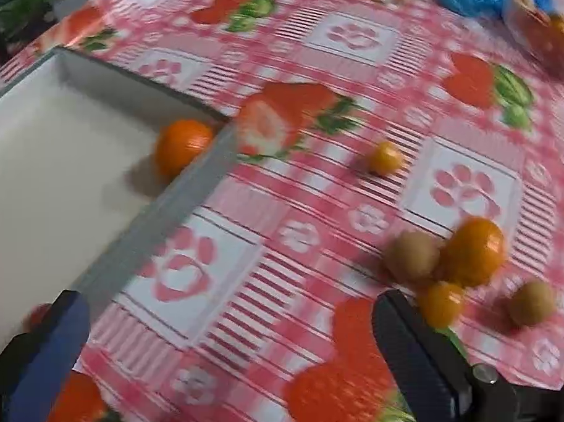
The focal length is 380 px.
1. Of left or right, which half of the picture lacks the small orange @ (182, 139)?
right
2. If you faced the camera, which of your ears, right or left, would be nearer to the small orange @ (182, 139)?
right
